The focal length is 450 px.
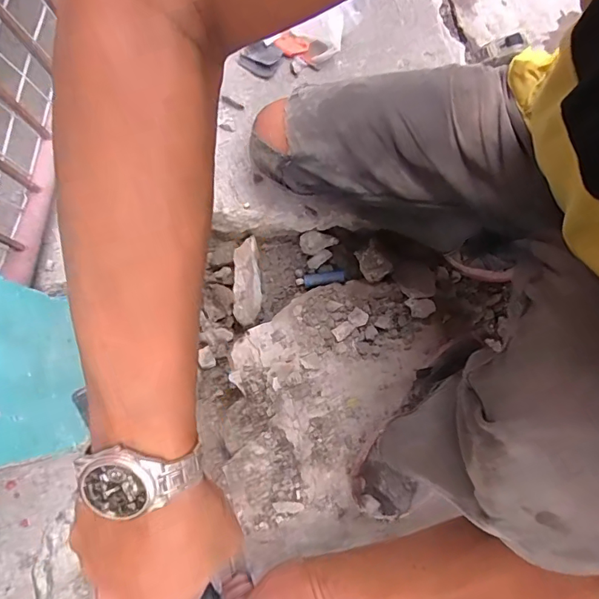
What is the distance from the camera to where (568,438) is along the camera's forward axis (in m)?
0.208

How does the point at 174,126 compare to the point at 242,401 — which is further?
the point at 242,401

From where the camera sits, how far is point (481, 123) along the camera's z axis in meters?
0.491

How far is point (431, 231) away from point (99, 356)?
1.800 ft

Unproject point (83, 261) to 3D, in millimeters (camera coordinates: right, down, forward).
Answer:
(-99, -18, 212)

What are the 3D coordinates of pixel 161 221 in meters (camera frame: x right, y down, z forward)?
(-0.063, -0.036, 0.208)

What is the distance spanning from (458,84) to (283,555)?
622 millimetres

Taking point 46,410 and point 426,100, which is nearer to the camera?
point 46,410

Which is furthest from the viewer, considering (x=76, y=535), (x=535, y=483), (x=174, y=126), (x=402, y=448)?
(x=402, y=448)

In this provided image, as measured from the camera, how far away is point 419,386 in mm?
601

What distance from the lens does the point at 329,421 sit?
25.94 inches

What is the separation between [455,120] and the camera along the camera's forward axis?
51.0cm

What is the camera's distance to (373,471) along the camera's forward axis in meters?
0.607

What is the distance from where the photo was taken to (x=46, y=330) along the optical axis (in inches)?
19.08

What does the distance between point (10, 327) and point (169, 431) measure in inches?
10.50

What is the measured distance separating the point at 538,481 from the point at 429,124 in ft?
1.408

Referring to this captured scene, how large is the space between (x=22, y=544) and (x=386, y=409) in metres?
0.460

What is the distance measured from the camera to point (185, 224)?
8.54 inches

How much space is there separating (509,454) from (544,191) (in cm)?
32.1

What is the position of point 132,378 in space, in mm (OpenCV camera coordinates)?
(-82, 39, 229)

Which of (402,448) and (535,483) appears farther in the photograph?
(402,448)

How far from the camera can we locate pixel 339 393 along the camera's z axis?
66.9cm

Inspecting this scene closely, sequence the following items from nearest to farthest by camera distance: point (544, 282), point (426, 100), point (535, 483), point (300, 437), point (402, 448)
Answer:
point (535, 483) < point (544, 282) < point (402, 448) < point (426, 100) < point (300, 437)
